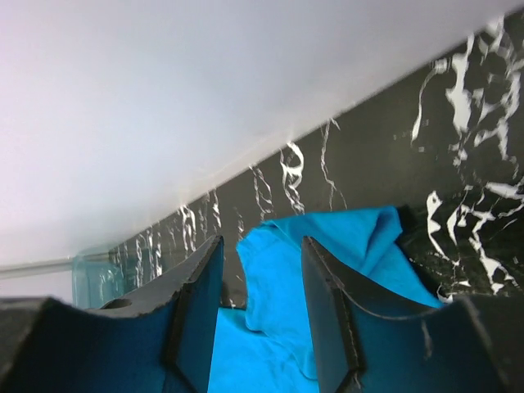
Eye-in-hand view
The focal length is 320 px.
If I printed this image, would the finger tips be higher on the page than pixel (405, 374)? Yes.
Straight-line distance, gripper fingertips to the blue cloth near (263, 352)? 18.2 centimetres, roughly.
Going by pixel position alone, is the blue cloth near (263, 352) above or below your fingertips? The blue cloth near (263, 352) appears below the fingertips in the picture.
